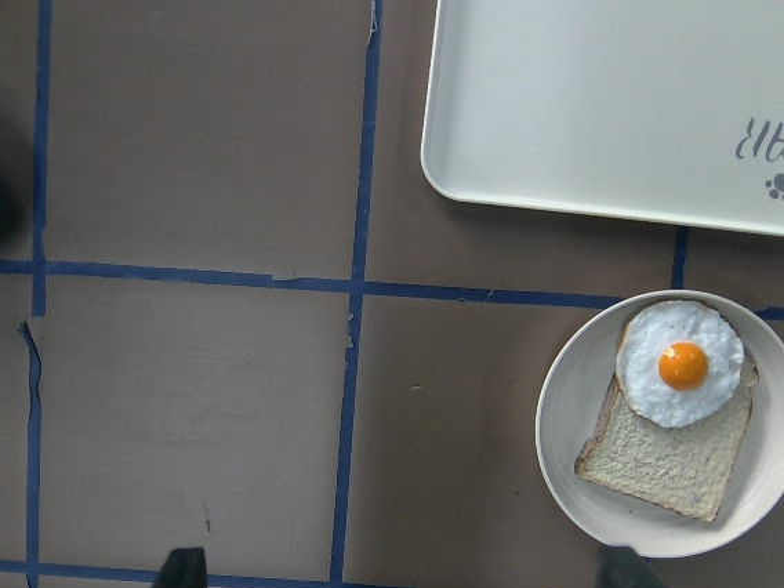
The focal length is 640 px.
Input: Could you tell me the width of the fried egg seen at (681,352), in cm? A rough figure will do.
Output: It's about 9 cm across.
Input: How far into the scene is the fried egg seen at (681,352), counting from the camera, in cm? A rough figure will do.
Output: Approximately 45 cm.
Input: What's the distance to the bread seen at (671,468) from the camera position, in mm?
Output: Approximately 472 mm.
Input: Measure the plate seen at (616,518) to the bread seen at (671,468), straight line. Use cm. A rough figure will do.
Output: That's roughly 6 cm.
